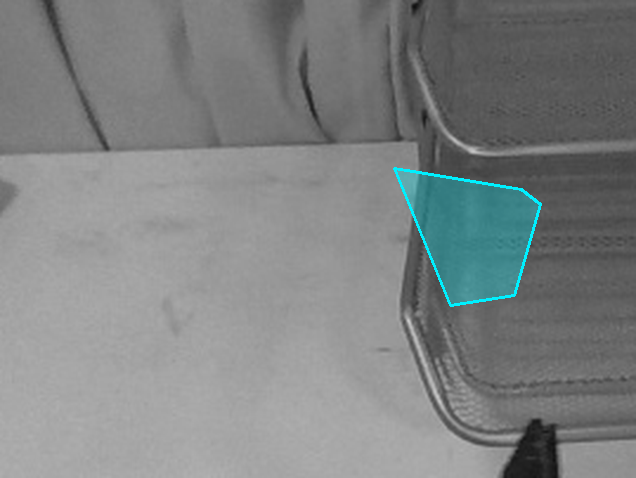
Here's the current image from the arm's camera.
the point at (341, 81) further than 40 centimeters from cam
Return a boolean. true
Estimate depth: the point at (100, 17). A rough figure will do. The camera is 73 centimeters from the point at (100, 17).
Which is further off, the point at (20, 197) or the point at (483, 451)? The point at (20, 197) is more distant.
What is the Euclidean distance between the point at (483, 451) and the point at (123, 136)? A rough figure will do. It comes to 45 centimeters.
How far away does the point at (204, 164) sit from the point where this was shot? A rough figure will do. Approximately 77 centimeters.
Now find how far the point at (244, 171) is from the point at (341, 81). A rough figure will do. Somewhere around 11 centimeters.
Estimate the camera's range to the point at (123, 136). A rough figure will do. Close to 79 centimeters.
